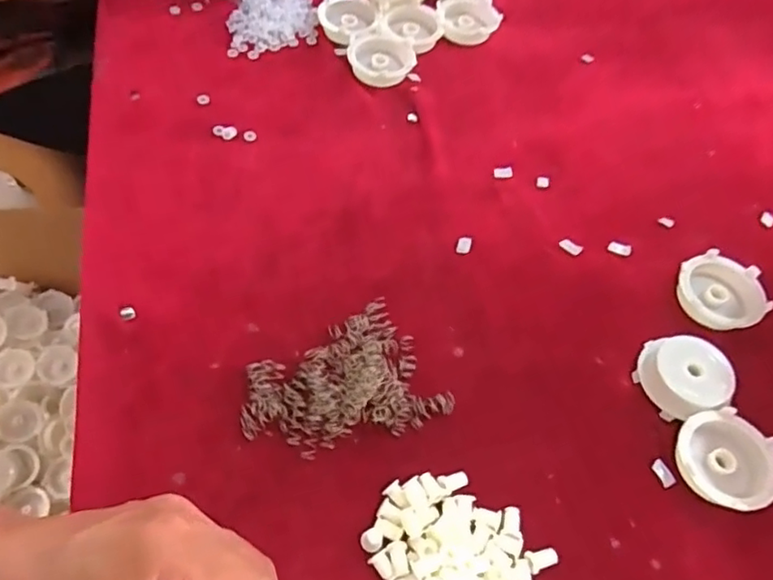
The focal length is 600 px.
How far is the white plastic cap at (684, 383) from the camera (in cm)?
38.5
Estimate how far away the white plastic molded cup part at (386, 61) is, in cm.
53.4
